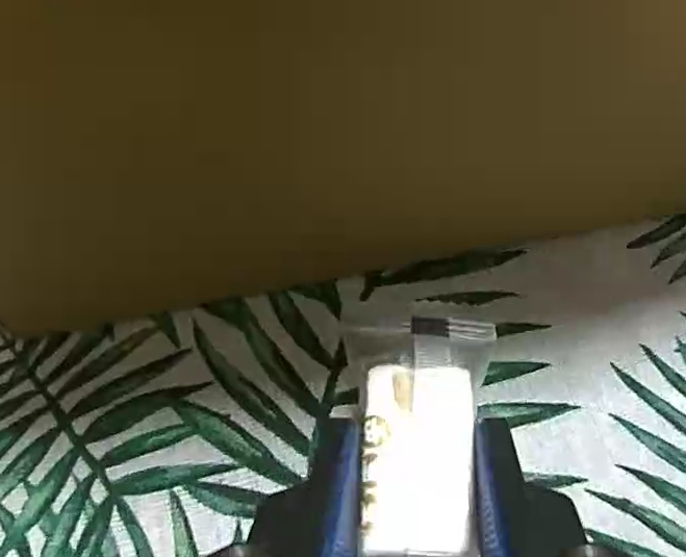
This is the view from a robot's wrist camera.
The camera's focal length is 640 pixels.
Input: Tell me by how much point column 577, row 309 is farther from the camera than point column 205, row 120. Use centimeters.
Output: 4.5 cm
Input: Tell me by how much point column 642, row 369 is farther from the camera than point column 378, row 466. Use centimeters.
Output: 3.1 cm
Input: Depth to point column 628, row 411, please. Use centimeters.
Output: 13.8 cm
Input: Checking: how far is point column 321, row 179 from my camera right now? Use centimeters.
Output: 13.0 cm
